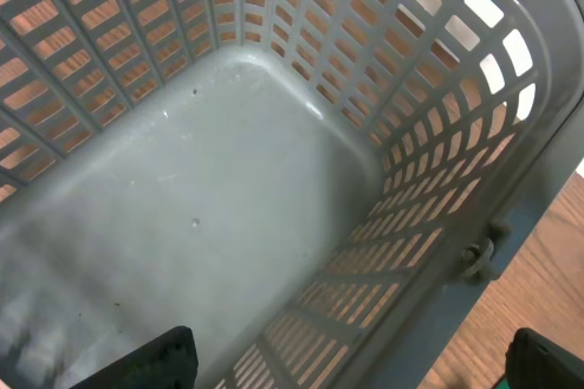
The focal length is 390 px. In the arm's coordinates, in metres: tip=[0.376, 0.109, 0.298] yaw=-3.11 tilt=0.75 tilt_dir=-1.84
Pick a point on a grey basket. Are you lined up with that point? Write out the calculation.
Grey basket: pixel (292, 212)
Spot straight below the gripper: (269, 322)
Offset right in the image ≈ 0.016 m
Offset up in the image ≈ 0.108 m
Image right, in the arm's axes = (cos(yaw), sin(yaw)) = (cos(-3.11), sin(-3.11)) = (-1.000, -0.032)
Image up, in the arm's axes = (-sin(yaw), cos(yaw)) = (0.032, -1.000)
Move = offset right × image right + offset up × image up = 0.016 × (-1.000, -0.032) + 0.108 × (0.032, -1.000) = (-0.013, -0.109) m
New position = tip + move = (0.376, 0.109) + (-0.013, -0.109) = (0.363, 0.000) m
Length of the move = √((-0.013)² + (-0.109)²) = 0.110 m
Lined up (within 0.02 m)? 0.110 ≥ 0.02, so no
